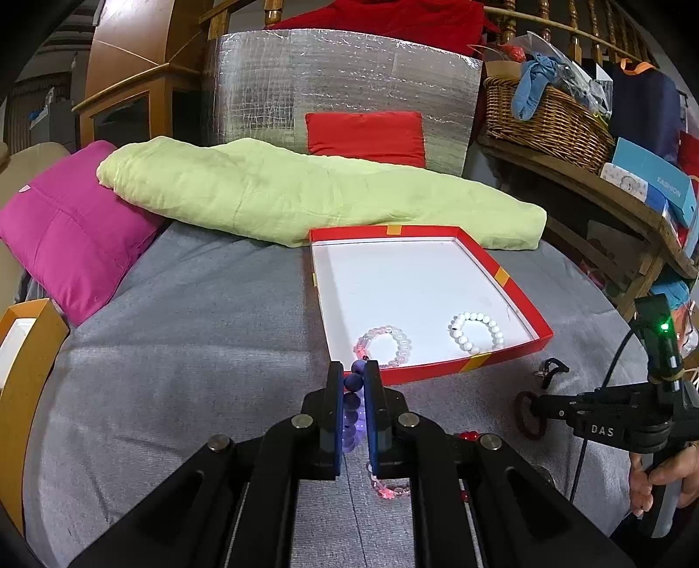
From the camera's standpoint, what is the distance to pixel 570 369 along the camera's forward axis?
24.5cm

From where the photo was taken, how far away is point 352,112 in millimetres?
783

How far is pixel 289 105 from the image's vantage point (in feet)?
2.453

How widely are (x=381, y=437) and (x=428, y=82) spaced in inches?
42.53

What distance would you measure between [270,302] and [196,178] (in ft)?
0.753

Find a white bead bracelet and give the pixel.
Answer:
[473,315]

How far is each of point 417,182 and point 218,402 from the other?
0.491 m

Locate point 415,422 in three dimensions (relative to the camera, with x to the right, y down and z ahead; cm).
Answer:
(2.1, 3.9, 7.7)

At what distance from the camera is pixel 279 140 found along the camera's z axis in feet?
2.725

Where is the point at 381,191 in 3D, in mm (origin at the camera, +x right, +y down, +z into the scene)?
(55, -188, 434)

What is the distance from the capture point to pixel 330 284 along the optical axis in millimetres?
337

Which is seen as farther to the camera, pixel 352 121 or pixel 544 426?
pixel 352 121

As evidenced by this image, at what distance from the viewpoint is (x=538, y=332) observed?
0.903ft

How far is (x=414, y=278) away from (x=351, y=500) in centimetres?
28.1

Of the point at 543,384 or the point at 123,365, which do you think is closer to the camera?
the point at 123,365

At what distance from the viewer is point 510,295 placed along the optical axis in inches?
12.92

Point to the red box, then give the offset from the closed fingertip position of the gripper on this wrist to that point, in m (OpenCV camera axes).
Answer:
(437, 372), offset (0.081, 0.031, 0.101)

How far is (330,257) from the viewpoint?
387 millimetres

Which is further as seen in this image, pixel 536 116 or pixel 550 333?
pixel 536 116
